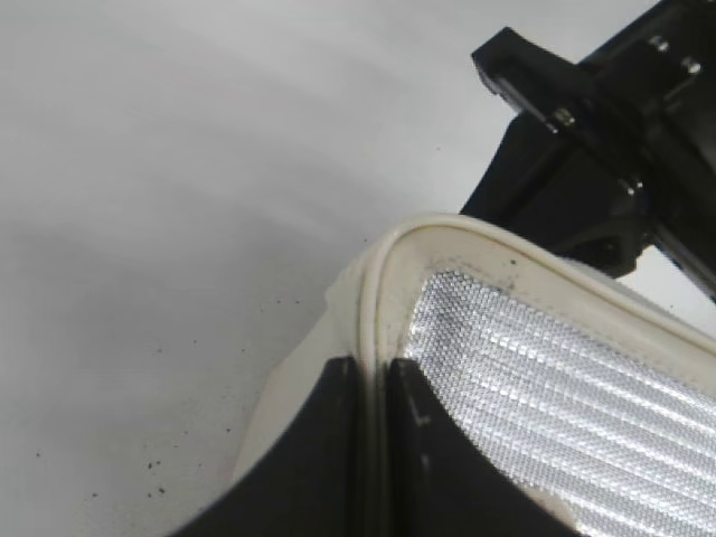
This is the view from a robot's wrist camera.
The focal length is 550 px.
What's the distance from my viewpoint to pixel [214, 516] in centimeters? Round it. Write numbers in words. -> seven centimetres
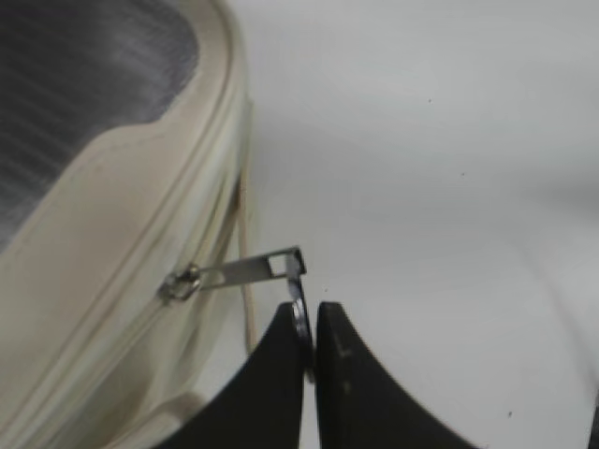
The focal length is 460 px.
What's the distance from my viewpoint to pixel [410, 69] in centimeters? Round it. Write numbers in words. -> thirty centimetres
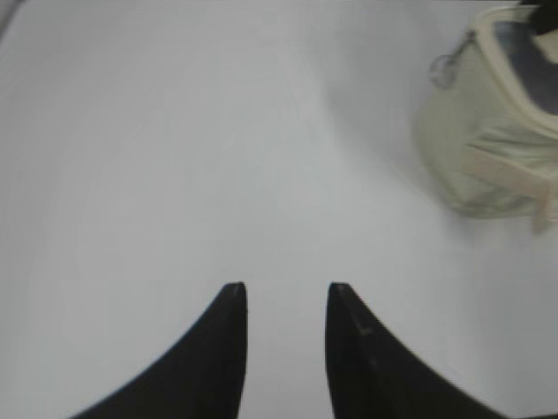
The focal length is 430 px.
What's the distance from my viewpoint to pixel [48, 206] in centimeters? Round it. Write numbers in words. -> thirty-eight centimetres
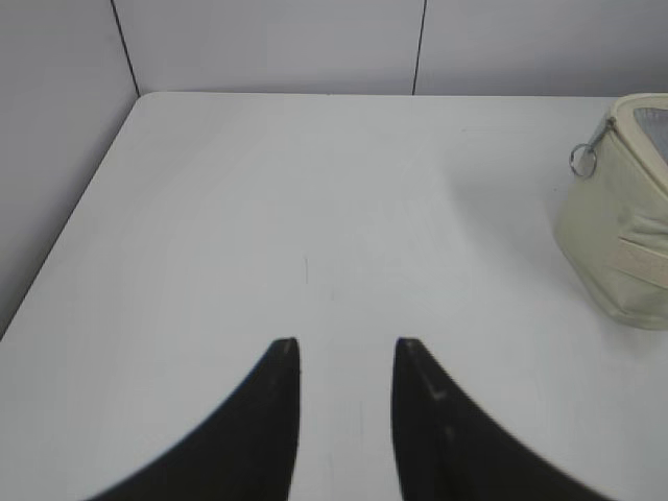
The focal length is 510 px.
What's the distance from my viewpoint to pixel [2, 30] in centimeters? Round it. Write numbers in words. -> forty-two centimetres
